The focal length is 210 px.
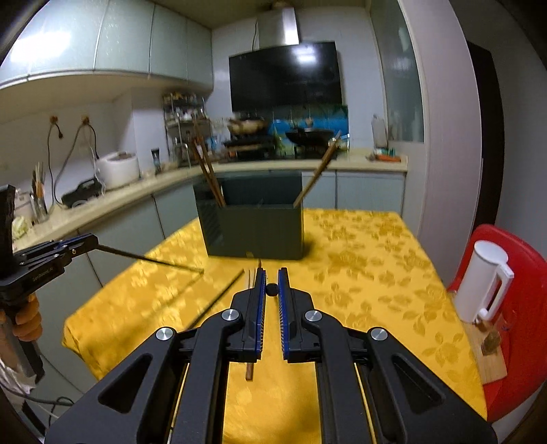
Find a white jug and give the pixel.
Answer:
[485, 283]

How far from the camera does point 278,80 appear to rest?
128.7 centimetres

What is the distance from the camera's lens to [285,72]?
1246 millimetres

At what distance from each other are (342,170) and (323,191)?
0.154m

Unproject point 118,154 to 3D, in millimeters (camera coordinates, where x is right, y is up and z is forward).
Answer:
(-887, 406, 939)

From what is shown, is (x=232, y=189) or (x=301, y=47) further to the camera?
(x=301, y=47)

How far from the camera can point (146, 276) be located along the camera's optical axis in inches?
15.15

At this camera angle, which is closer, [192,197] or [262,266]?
[262,266]

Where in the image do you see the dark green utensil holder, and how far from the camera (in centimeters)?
(255, 232), 40.4 centimeters

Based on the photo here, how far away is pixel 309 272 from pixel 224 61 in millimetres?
1914

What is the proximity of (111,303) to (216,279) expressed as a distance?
222mm

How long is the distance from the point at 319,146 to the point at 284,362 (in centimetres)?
128.3

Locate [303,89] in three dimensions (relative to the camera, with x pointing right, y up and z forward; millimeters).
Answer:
(228, 960, 1275)

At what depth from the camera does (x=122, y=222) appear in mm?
731

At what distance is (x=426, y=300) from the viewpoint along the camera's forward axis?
25.3cm

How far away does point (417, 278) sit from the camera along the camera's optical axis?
306 millimetres

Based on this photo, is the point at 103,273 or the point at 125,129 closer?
the point at 103,273

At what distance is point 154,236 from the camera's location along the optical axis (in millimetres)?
919

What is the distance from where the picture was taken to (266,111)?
1531 mm

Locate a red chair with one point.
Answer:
(513, 260)
